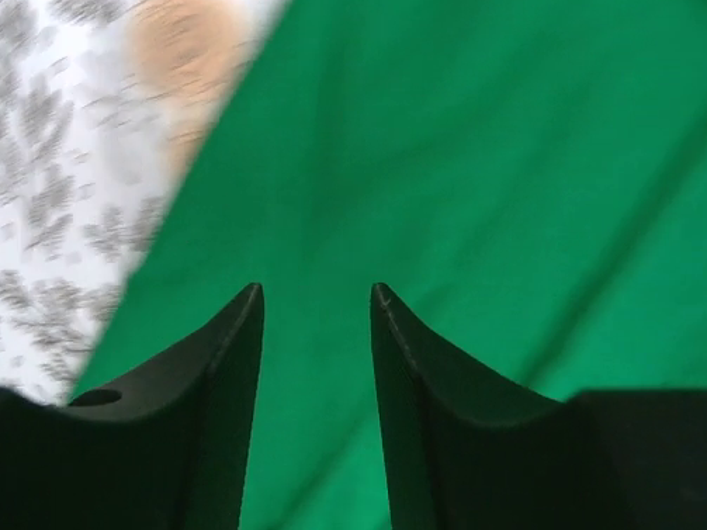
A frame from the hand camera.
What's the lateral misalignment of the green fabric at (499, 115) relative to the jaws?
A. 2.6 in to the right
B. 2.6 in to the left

A. 2.6 in to the right

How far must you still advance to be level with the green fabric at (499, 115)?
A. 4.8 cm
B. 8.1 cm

B. 8.1 cm

